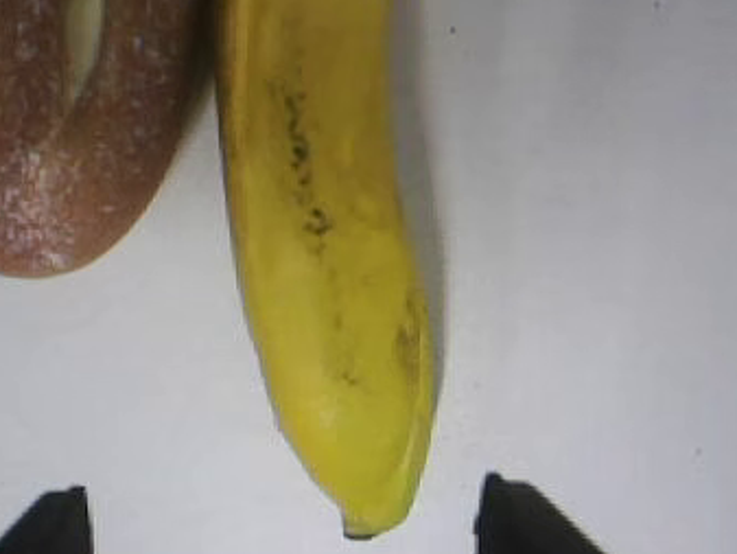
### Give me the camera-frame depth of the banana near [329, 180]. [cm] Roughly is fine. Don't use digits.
twenty centimetres

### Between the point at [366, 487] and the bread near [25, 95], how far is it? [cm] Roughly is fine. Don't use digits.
ten centimetres

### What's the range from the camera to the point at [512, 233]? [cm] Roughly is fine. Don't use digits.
twenty-four centimetres

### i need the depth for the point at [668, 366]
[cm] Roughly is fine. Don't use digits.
twenty-four centimetres

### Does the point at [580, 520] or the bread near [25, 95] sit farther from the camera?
the point at [580, 520]

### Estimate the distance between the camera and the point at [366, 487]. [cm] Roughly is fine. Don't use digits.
twenty-two centimetres

